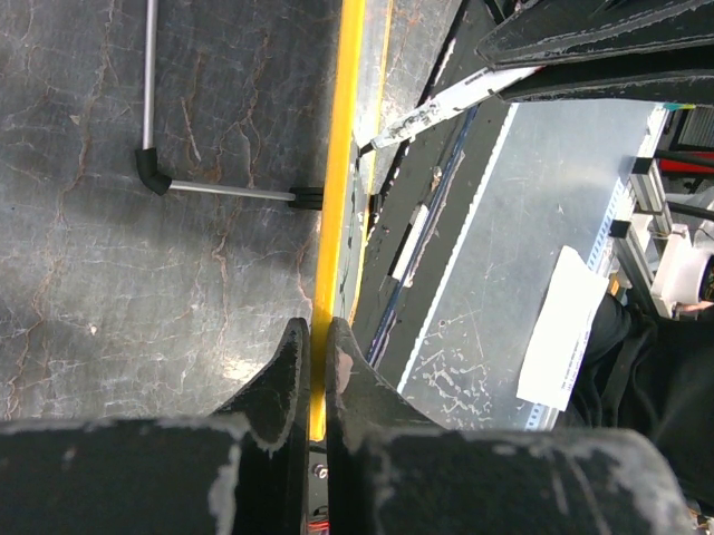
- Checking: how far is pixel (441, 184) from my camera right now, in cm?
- ~43.7 centimeters.
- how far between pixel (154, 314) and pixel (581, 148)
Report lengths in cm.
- ~58.2 centimeters.
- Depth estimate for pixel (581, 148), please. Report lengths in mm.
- ~644 millimeters.
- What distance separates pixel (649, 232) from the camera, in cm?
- ~92.6 centimeters.
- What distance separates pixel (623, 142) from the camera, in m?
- ~0.745 meters.
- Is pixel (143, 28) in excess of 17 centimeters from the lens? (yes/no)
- Yes.
